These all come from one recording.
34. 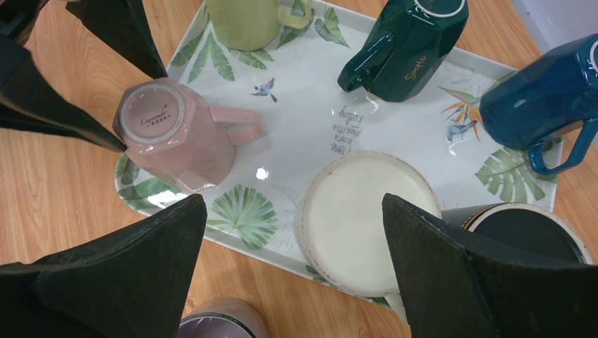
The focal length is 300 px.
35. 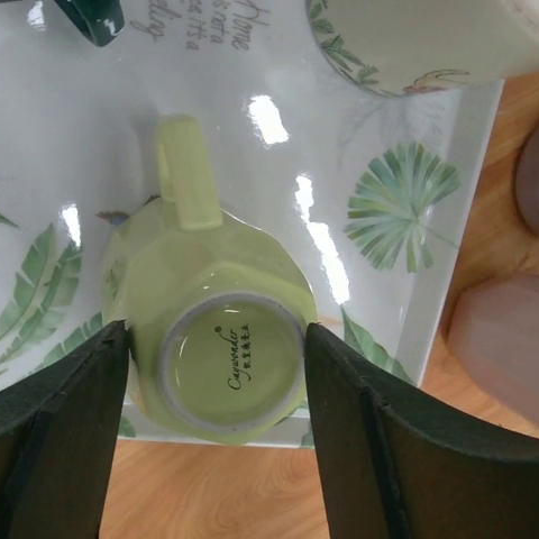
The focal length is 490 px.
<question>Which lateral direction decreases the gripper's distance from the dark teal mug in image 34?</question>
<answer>right</answer>
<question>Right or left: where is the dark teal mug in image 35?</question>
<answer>left</answer>
